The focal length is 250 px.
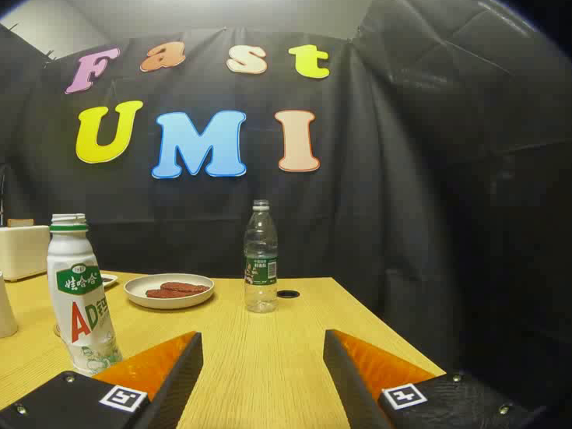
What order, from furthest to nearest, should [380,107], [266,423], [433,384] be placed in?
[380,107]
[266,423]
[433,384]

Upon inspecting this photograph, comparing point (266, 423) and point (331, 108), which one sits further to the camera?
point (331, 108)

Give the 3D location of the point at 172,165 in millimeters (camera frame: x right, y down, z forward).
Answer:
(-415, -216, 865)

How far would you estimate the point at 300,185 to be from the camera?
36.99 inches

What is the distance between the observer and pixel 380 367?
0.094 m

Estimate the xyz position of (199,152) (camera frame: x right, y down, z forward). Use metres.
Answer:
(-0.313, -0.266, 0.882)

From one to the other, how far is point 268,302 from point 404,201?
0.617 metres

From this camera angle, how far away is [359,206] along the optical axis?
0.923 meters

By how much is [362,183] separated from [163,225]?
2.481ft

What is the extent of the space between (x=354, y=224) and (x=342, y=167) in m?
0.256

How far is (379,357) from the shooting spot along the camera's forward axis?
103mm

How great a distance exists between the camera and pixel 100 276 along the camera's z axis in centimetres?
18.8

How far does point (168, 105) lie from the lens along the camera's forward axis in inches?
34.22

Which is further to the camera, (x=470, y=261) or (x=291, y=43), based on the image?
(x=291, y=43)

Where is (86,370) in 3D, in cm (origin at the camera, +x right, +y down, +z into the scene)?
(-18.9, 16.8, 14.0)

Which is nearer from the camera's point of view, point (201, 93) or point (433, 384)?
point (433, 384)

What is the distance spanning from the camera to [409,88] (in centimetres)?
73.1

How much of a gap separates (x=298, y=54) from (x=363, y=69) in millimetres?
304

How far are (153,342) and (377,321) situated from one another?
0.353 metres

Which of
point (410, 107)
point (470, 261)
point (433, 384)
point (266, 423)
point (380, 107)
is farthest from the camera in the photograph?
point (380, 107)

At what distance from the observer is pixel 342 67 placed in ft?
3.210

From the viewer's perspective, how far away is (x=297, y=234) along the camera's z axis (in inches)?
36.73

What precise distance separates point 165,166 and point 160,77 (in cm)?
50.1
